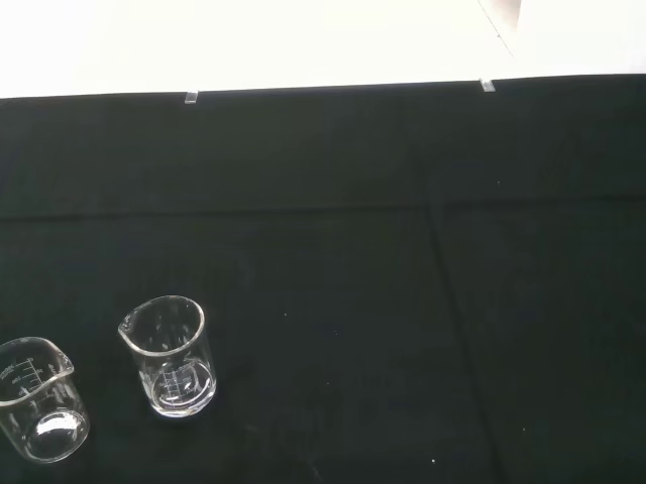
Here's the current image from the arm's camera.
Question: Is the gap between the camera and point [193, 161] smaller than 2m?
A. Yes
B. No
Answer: A. Yes

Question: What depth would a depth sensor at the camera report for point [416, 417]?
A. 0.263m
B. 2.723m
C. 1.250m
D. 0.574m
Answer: D. 0.574m

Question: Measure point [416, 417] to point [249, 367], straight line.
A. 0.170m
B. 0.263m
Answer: A. 0.170m

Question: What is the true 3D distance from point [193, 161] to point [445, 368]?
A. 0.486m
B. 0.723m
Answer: A. 0.486m

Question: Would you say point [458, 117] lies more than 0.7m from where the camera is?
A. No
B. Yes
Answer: B. Yes

